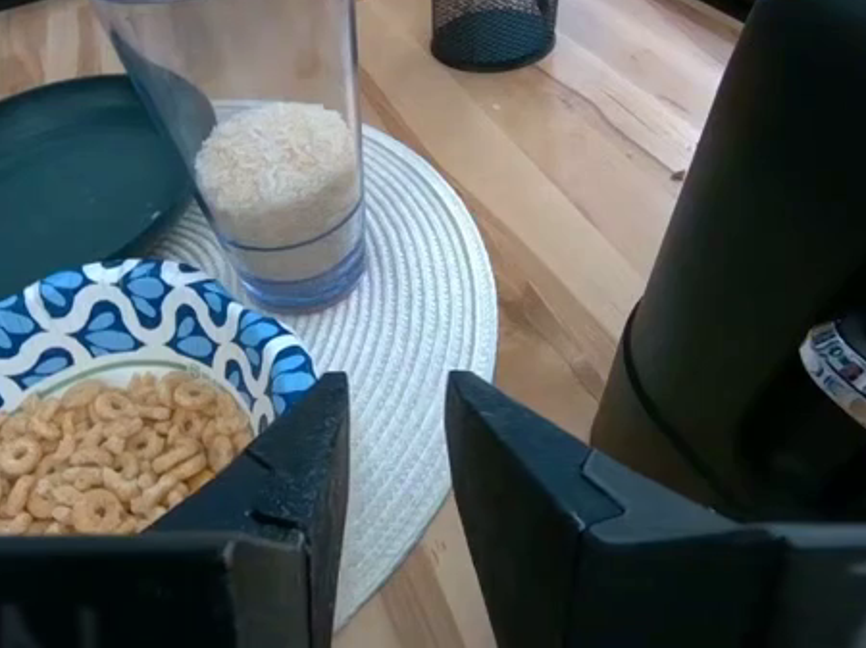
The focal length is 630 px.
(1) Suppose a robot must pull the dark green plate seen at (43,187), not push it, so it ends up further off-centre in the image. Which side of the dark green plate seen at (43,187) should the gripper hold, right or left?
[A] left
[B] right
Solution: [A]
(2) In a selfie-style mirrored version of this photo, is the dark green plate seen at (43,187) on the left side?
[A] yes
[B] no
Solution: [B]
